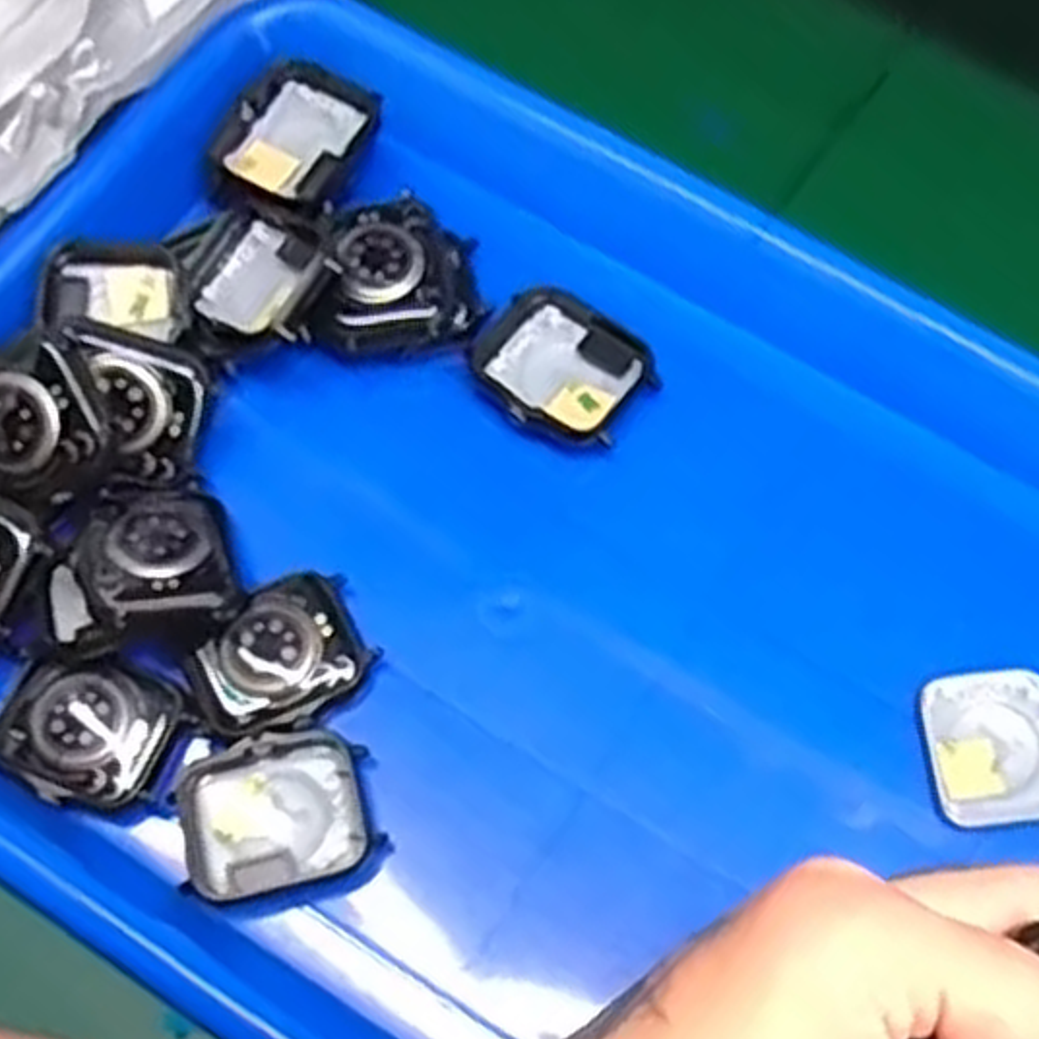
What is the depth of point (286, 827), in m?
0.325
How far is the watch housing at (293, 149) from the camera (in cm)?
39.1
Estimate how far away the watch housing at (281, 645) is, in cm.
34.1
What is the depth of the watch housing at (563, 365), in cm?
37.2
